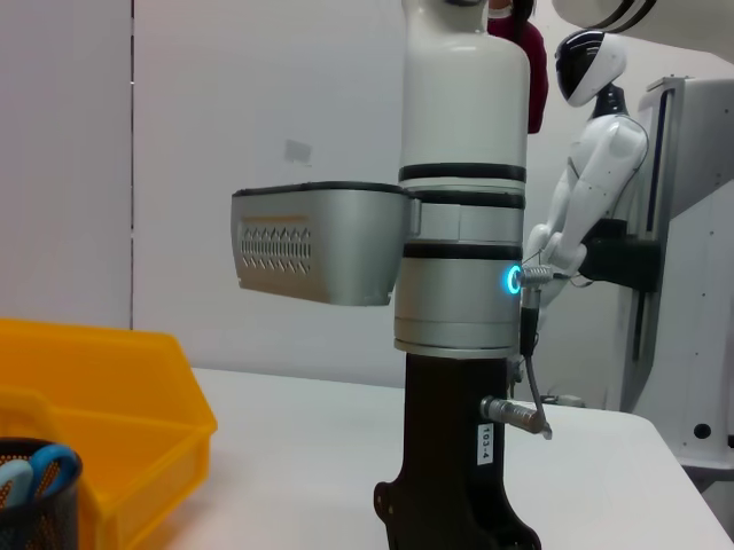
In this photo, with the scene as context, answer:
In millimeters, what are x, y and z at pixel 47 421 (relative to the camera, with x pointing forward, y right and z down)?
(349, -154, 71)

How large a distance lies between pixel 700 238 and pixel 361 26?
1.350m

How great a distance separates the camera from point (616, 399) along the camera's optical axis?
196.4 cm

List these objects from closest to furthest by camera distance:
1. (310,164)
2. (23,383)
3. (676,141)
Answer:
(23,383)
(310,164)
(676,141)

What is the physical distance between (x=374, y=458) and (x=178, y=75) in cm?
48.1

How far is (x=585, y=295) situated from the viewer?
2475 millimetres

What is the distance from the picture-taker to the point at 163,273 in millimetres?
832

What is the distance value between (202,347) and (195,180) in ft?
0.655

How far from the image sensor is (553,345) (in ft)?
8.279

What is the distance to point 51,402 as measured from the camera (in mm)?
499

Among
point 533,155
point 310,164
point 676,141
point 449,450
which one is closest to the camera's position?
point 449,450

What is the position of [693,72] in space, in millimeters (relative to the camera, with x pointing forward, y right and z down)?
(2310, 1092, -673)

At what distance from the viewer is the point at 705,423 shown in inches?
72.44

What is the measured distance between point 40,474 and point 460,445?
0.181 m

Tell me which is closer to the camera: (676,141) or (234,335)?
(234,335)

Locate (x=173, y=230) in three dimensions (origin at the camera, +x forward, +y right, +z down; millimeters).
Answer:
(821, -217, -55)

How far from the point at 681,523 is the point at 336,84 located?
535 millimetres

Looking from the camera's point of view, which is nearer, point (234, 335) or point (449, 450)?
point (449, 450)

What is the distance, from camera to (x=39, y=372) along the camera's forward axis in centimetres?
49.9

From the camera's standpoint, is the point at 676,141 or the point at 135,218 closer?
the point at 135,218

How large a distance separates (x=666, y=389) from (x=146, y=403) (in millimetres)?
1678

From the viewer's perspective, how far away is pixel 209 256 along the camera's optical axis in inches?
32.32

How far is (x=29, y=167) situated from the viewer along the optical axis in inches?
32.08
